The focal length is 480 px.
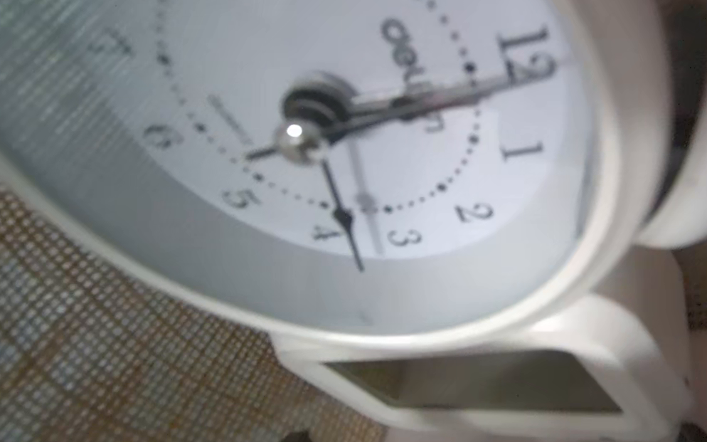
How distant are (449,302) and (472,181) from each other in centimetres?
2.0

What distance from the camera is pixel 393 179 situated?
67 mm

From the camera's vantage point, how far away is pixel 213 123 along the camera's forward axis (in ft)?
0.23

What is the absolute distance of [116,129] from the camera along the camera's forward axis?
0.07 metres

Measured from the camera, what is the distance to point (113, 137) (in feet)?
0.25

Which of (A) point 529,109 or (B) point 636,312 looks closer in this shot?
(A) point 529,109

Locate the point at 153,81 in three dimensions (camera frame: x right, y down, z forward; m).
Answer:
(-0.024, -0.017, 0.068)

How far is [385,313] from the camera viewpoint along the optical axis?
3.13 inches

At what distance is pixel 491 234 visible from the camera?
67mm

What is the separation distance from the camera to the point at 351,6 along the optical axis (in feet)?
0.17

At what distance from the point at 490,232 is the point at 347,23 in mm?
33

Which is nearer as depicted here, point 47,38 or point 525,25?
point 525,25

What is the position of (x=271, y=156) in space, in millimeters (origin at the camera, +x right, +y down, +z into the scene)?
(-10, -9, 71)

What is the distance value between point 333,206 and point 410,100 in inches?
0.92

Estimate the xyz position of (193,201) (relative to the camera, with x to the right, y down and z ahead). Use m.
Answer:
(-0.023, -0.003, 0.082)

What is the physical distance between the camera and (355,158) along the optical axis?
0.07 metres

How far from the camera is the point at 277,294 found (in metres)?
0.09

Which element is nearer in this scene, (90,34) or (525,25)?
(525,25)

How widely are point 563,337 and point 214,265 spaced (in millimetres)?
57

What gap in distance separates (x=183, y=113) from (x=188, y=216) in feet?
0.06
